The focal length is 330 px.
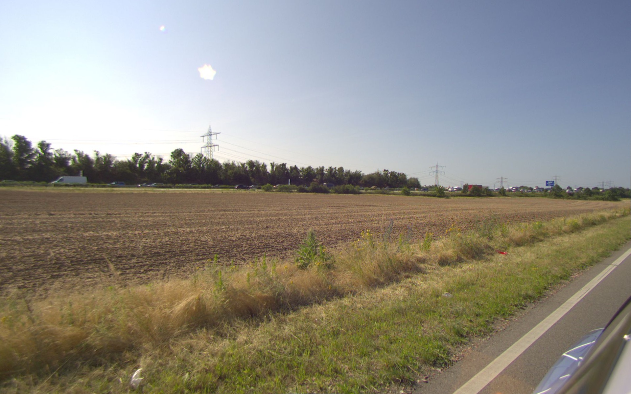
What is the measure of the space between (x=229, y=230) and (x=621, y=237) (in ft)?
47.6

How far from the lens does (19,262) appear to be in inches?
291

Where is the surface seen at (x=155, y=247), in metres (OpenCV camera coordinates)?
(-4.54, 1.52, 9.51)

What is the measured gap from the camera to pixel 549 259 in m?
7.61

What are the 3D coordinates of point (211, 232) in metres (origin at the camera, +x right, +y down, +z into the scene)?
(-3.92, 1.48, 12.83)

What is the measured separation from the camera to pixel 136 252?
28.6ft

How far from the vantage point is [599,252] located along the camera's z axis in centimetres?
848

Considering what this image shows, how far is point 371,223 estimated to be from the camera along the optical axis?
17615 millimetres

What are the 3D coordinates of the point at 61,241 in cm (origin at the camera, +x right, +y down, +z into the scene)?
(-770, 143, 1007)

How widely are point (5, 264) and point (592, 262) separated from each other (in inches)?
515

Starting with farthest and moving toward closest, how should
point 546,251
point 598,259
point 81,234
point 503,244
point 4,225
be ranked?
point 4,225
point 81,234
point 503,244
point 546,251
point 598,259

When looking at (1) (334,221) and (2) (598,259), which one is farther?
(1) (334,221)

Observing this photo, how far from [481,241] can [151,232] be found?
11279 millimetres

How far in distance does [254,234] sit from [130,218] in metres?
8.99

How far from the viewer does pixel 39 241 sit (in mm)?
9732

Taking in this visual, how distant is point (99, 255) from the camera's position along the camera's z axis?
827cm

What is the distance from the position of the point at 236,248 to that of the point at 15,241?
6607 mm

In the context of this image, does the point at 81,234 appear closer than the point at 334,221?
Yes

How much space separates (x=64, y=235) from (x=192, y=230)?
418 centimetres

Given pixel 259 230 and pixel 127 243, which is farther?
pixel 259 230

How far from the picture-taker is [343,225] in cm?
1606

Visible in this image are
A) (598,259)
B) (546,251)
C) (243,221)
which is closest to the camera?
(598,259)

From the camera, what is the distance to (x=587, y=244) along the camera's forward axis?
9910 mm
